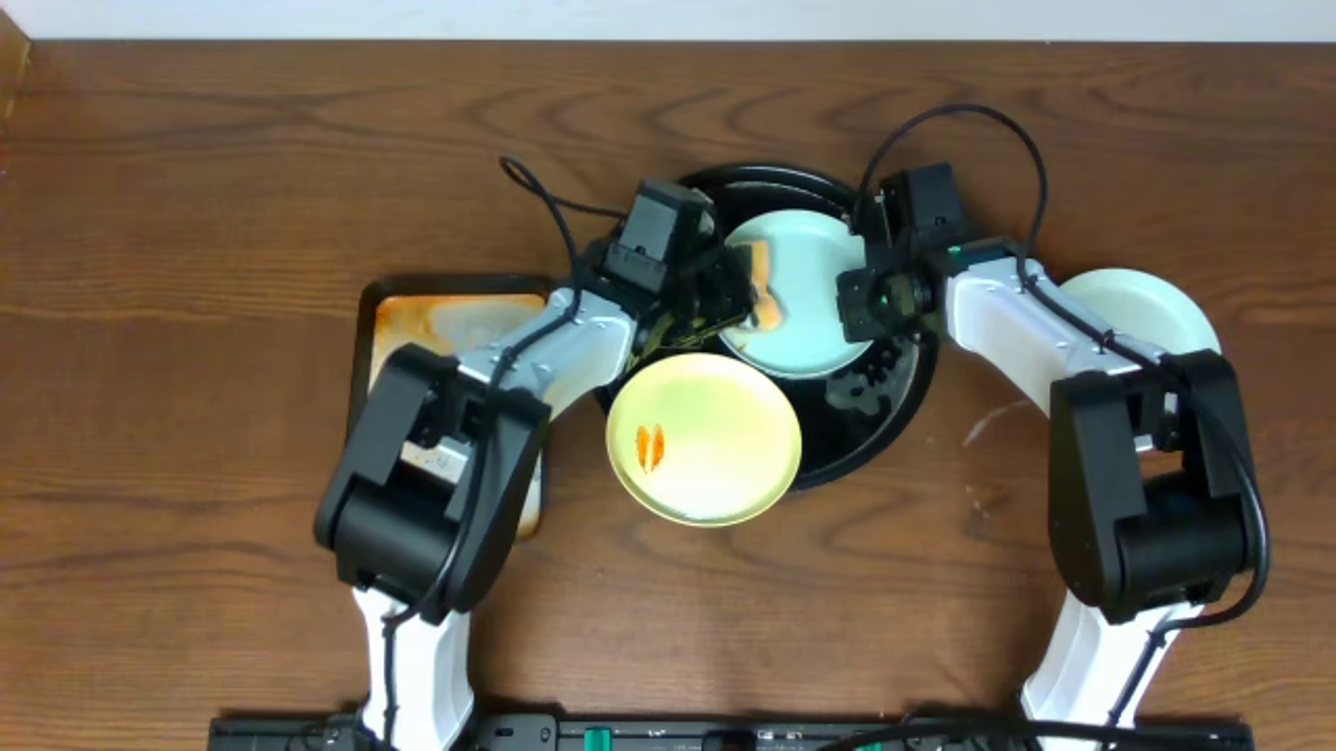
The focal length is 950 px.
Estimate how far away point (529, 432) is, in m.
0.497
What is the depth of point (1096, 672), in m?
0.583
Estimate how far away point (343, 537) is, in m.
0.508
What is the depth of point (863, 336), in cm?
86.8
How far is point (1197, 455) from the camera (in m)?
0.531
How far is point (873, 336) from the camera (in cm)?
86.9
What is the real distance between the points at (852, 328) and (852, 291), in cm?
3.4
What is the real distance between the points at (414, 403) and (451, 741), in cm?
30.6
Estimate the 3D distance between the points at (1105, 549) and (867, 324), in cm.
40.2
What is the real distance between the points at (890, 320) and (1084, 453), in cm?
36.1
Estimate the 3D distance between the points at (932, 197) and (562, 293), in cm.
30.3
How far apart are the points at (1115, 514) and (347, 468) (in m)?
0.404
